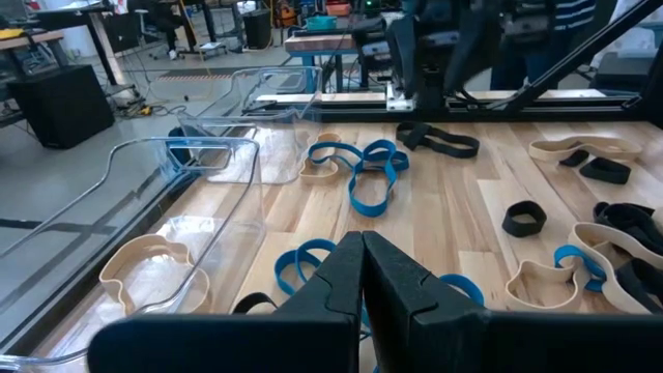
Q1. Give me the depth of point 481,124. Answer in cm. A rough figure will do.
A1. 60 cm

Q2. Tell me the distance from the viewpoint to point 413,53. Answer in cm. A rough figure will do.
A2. 30 cm

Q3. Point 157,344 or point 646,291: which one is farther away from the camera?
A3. point 646,291

